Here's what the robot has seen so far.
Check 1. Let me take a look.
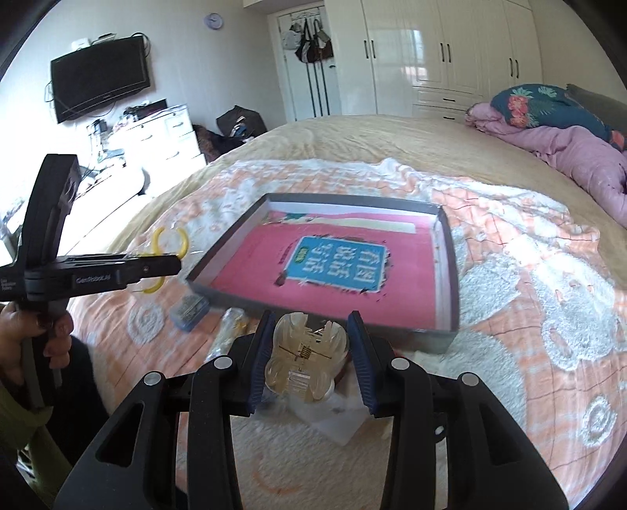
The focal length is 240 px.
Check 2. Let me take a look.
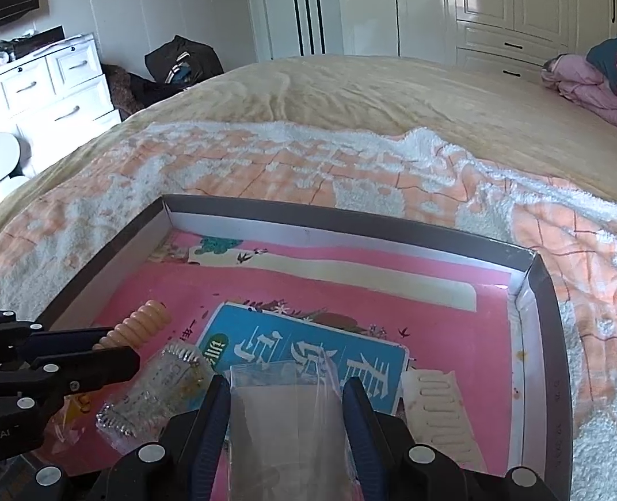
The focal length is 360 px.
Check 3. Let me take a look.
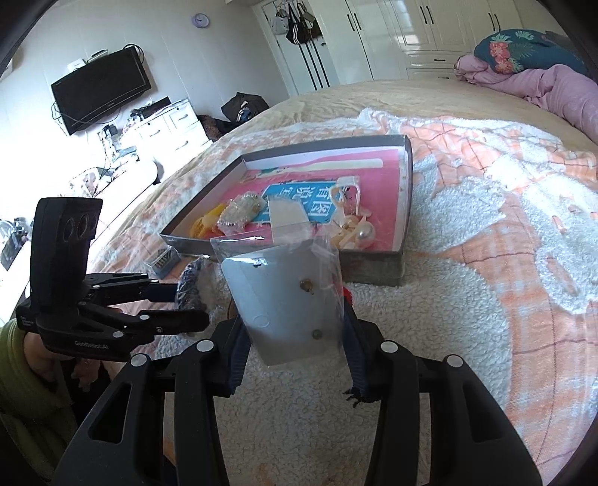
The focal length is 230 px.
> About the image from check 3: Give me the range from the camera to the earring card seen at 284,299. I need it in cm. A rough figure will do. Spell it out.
nine centimetres
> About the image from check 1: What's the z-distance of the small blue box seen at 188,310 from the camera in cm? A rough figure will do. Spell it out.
twenty-five centimetres
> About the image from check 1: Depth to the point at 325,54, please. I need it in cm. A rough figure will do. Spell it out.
two hundred twenty-nine centimetres
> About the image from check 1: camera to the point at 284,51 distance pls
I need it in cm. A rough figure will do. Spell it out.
two hundred forty centimetres
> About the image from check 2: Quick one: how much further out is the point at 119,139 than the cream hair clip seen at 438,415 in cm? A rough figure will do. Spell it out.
forty-six centimetres
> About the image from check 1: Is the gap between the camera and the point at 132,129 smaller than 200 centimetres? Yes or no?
yes
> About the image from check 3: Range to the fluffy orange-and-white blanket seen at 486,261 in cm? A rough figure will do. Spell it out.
thirteen centimetres
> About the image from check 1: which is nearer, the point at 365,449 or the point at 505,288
the point at 365,449
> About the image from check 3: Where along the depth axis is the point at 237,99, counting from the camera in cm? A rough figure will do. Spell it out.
two hundred centimetres
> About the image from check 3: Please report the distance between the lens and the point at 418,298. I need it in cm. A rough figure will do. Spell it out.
fourteen centimetres
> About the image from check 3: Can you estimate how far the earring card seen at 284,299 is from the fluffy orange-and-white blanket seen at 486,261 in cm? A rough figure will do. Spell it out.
sixteen centimetres
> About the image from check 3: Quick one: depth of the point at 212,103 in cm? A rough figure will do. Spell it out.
one hundred eighty-nine centimetres
